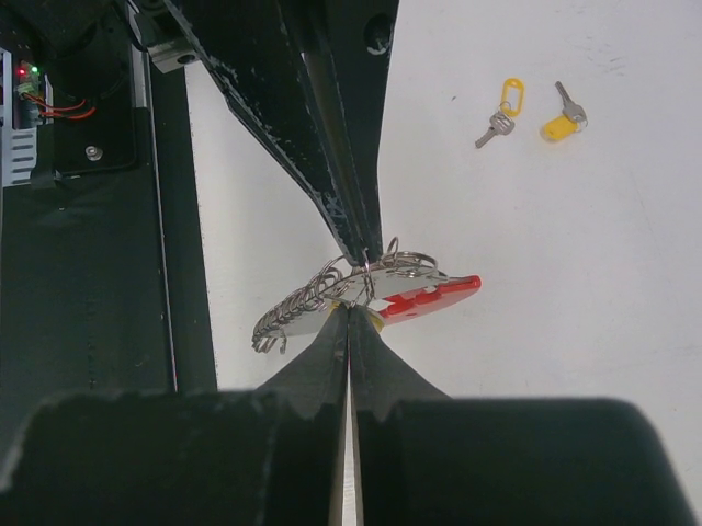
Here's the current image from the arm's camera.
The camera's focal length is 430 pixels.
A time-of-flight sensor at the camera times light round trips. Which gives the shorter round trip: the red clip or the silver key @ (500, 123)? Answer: the red clip
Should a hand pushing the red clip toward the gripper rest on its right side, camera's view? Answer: yes
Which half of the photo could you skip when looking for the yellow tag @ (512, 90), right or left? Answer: left
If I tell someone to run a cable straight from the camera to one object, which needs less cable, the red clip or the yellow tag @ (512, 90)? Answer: the red clip
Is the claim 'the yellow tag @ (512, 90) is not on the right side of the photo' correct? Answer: no
